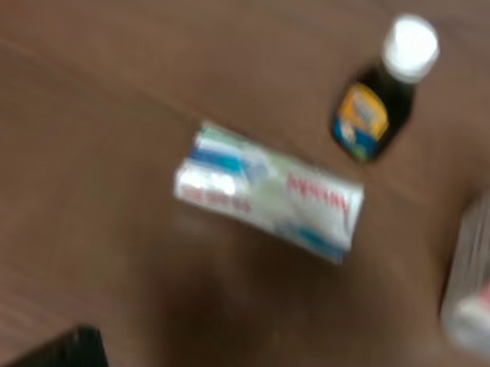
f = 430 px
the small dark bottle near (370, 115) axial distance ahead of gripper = 9.0 inches.
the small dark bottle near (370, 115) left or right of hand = Right.
